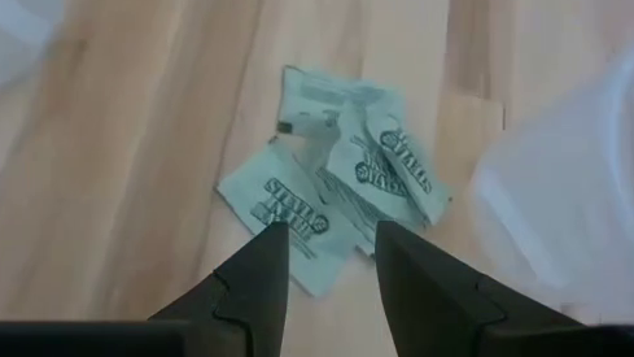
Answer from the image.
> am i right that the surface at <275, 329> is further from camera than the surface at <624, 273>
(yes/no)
no
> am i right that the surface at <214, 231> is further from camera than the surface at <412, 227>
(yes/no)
no
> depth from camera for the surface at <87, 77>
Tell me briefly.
The distance between the lens and the surface at <87, 77> is 6.6 inches.
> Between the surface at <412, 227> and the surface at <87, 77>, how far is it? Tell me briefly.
As the crow flies, the surface at <87, 77> to the surface at <412, 227> is 6.1 inches.
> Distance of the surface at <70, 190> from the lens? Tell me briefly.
The estimated depth of the surface at <70, 190> from the camera is 6.1 inches.
